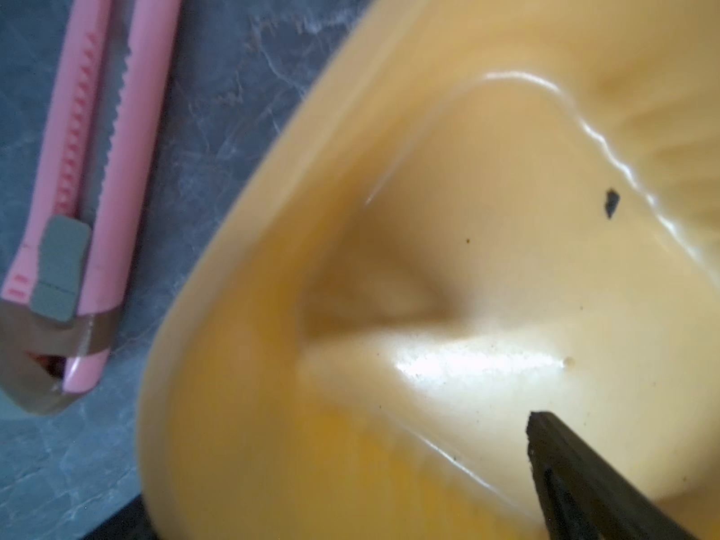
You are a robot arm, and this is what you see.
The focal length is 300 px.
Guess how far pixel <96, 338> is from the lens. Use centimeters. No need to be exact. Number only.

11

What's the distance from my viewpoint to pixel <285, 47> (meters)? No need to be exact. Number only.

0.10

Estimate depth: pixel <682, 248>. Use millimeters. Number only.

109

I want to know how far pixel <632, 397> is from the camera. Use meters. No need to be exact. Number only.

0.13

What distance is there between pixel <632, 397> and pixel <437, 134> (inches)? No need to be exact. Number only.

5

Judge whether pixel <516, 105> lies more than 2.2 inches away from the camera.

Yep

